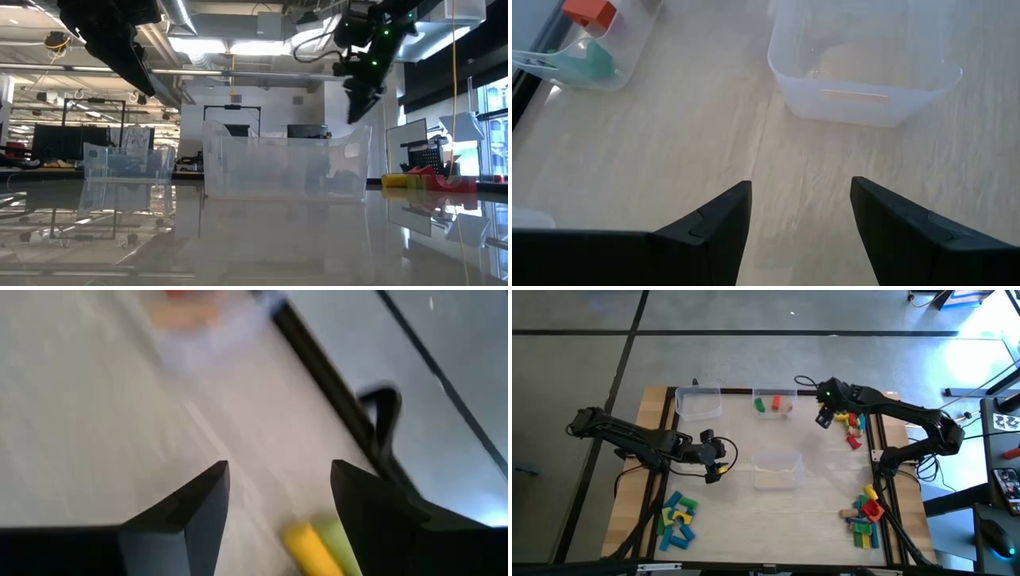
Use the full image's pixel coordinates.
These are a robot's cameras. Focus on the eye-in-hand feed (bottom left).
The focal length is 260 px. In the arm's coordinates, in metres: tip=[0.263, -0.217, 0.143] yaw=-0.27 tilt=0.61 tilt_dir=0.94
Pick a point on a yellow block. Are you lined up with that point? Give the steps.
Yellow block: pixel (305, 546)
Where the gripper would land if lowered vertically: (228, 482)
Offset right in the image ~ 0.069 m
Offset up in the image ~ -0.057 m
Image right, in the arm's axes = (cos(yaw), sin(yaw)) = (cos(-0.27), sin(-0.27)) = (0.964, -0.267)
Image up, in the arm's axes = (-sin(yaw), cos(yaw)) = (0.267, 0.964)
Move = offset right * image right + offset up * image up = 0.069 * (0.964, -0.267) + (-0.057) * (0.267, 0.964) = (0.051, -0.073) m
Target = tip + move = (0.263, -0.217) + (0.051, -0.073) = (0.314, -0.290) m
Distance to move = sqrt(0.051**2 + (-0.073)**2) = 0.089 m
Lined up (within 0.02 m)? 0.089 >= 0.02, so no
